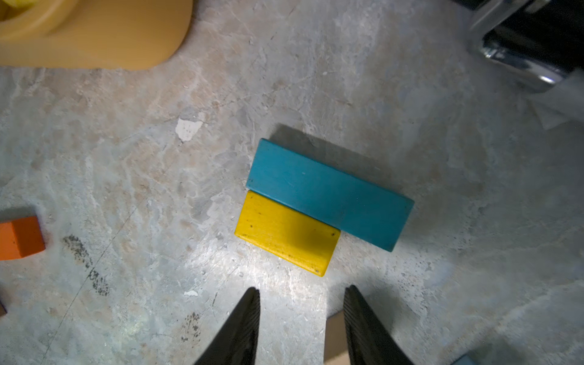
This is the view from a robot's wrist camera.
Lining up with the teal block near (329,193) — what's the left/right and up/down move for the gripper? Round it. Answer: 0.02 metres right and 0.03 metres up in the tool frame.
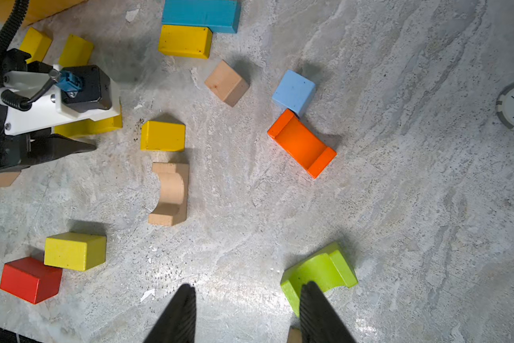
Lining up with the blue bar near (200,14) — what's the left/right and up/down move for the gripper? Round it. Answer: 0.05 metres left and 0.08 metres up in the tool frame.
